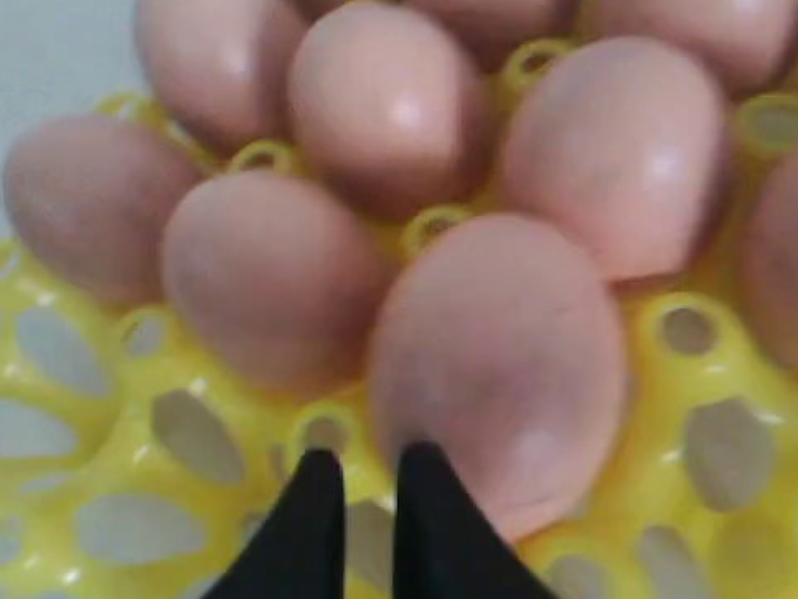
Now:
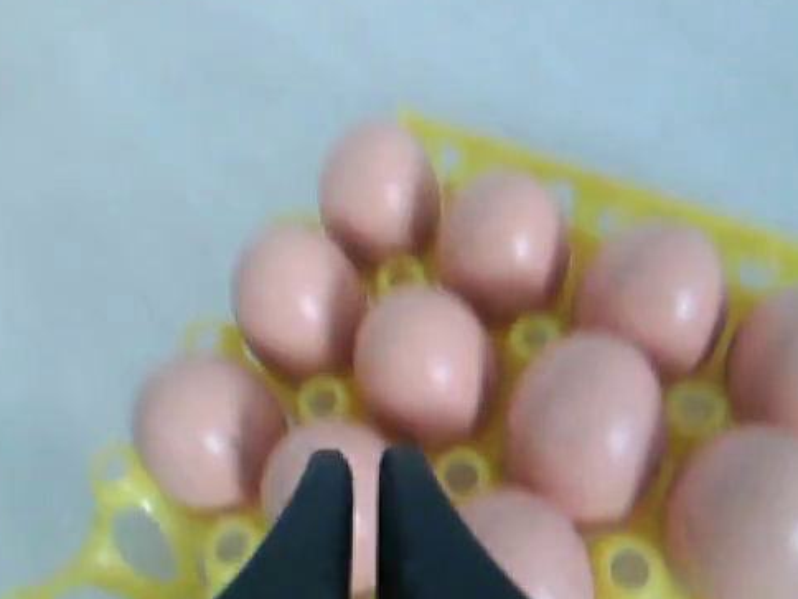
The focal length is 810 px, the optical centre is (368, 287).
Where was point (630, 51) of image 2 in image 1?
out of view
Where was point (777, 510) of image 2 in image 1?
out of view
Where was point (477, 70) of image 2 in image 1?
out of view
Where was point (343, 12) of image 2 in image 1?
out of view
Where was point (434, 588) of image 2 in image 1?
on the gripper
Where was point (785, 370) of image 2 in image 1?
out of view
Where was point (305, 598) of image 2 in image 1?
on the gripper
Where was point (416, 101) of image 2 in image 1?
out of view
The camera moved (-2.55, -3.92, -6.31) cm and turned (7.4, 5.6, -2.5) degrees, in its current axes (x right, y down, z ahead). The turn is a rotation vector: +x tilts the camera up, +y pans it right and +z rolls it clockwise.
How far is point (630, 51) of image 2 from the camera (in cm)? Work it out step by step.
In image 1: out of view, so can't triangulate
Depth: about 36.9 cm
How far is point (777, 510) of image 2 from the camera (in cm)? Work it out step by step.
In image 1: out of view, so can't triangulate
Depth: about 19.1 cm
